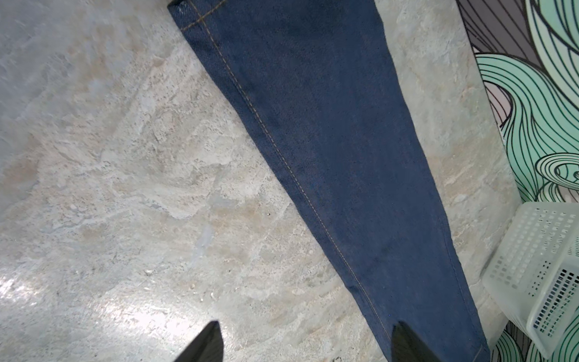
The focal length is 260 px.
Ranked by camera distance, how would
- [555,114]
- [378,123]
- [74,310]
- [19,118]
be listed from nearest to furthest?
[19,118], [74,310], [378,123], [555,114]

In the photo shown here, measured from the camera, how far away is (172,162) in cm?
19.3

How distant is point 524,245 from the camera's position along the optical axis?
0.473 metres

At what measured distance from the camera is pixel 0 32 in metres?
0.142

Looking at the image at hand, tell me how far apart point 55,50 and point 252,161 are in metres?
0.130

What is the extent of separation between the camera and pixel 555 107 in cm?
34.8

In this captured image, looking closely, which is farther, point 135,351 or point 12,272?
point 135,351

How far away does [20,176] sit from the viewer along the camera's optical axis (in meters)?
0.159

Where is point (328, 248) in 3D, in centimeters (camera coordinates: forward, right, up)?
(28.6, 4.5, -7.1)

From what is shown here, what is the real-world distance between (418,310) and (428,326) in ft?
0.210

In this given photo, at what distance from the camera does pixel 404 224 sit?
0.343 metres

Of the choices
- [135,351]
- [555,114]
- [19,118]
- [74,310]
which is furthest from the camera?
[555,114]

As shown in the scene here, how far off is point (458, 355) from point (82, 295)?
709mm

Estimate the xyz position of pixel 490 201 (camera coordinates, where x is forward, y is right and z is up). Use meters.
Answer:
(0.455, 0.376, -0.035)

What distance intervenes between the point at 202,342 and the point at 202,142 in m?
0.144

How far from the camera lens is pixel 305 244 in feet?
0.887

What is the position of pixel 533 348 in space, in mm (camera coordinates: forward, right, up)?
(693, 709, -454)

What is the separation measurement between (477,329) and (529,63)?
0.549 m

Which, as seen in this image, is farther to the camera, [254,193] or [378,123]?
[378,123]

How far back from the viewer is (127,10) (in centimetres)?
16.2

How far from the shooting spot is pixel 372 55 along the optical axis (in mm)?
251

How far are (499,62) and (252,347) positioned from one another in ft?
1.539

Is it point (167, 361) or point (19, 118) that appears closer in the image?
point (19, 118)
